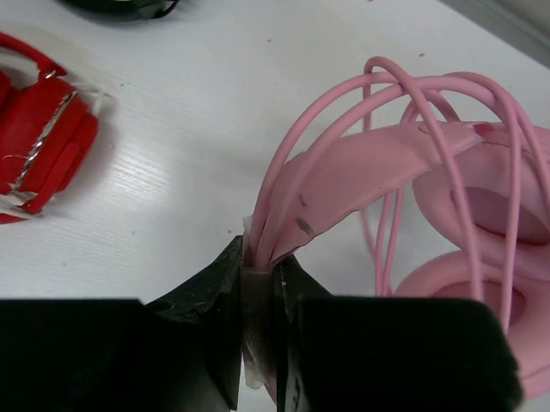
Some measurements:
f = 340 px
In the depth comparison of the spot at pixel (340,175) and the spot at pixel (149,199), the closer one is the spot at pixel (340,175).
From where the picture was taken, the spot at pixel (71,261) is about 12.0 inches away.
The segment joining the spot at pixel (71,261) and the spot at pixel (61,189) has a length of 3.2 inches.
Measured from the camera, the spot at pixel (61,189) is 10.1 inches away.
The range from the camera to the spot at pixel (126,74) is 12.0 inches.
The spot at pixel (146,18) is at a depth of 11.6 inches.
